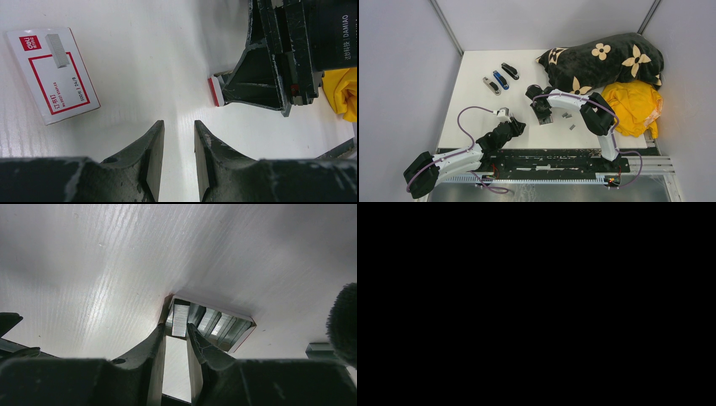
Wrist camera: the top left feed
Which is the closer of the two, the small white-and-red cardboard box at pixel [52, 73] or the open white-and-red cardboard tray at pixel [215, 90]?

the small white-and-red cardboard box

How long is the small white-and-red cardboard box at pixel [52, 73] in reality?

about 2.7 inches

